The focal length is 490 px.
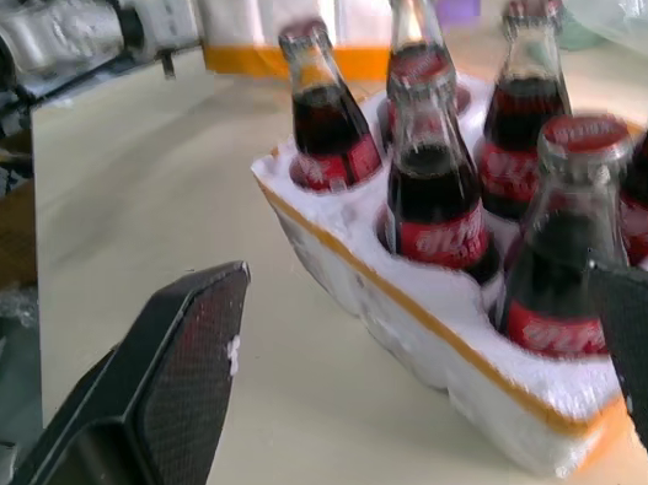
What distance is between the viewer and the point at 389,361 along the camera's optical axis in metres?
0.296

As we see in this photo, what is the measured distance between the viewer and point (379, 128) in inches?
12.21

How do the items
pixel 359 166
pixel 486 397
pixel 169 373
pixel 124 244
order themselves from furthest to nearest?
pixel 124 244 → pixel 359 166 → pixel 486 397 → pixel 169 373

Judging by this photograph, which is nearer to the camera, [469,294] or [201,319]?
[201,319]

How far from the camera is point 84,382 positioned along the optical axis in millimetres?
62

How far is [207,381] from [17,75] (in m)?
0.497

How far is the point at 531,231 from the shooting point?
173mm

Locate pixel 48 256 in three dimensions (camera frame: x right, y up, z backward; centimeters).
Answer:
(-26.4, -1.3, -47.2)

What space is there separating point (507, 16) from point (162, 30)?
415mm

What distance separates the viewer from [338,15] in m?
0.503

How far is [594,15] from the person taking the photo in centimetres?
45.6

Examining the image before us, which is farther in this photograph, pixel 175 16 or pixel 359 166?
pixel 175 16

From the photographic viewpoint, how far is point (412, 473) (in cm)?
24.9

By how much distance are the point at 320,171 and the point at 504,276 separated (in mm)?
129

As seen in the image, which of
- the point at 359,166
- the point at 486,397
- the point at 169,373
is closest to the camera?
the point at 169,373

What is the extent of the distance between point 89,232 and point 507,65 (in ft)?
1.344

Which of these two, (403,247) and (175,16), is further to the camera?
(175,16)

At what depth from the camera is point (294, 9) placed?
0.515 metres

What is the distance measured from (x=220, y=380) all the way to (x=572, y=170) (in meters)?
0.127

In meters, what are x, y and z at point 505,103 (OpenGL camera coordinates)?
(0.091, 0.070, -0.239)

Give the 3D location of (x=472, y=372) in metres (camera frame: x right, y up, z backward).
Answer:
(0.063, -0.055, -0.200)

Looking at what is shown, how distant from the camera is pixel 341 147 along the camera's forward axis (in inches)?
10.99

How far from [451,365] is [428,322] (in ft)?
0.084
